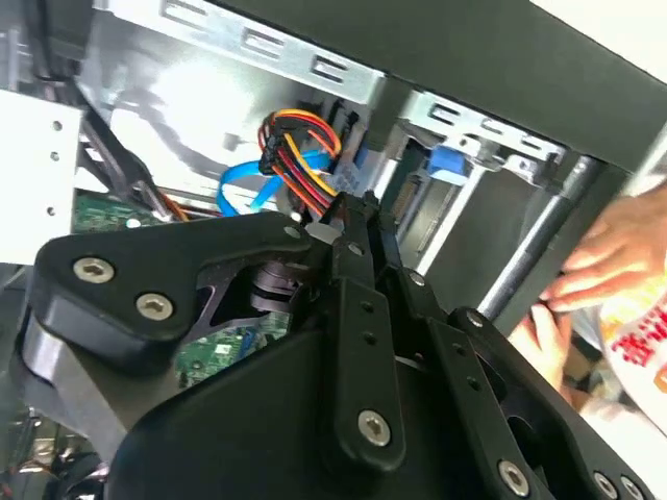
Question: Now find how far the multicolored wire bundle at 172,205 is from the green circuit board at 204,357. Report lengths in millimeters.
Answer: Around 196mm.

